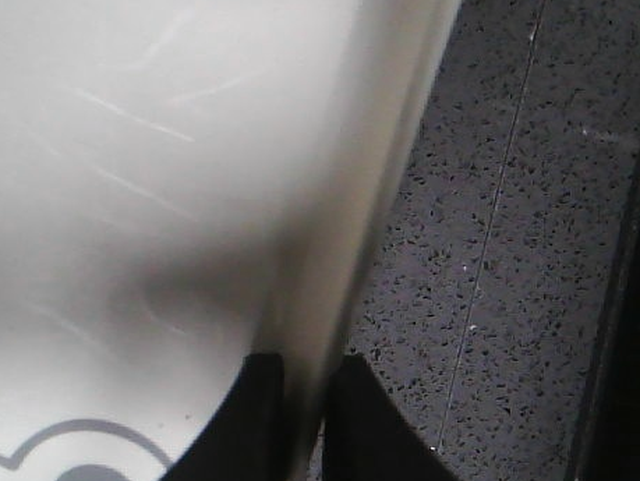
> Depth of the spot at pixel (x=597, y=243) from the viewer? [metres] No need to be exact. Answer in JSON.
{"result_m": 0.28}
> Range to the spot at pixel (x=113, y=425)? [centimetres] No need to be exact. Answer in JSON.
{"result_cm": 15}
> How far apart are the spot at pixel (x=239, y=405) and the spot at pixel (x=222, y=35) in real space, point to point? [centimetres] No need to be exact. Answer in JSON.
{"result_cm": 9}
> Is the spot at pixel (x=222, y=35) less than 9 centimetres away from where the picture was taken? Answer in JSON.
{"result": false}
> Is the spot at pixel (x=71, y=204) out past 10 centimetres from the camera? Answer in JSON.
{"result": true}
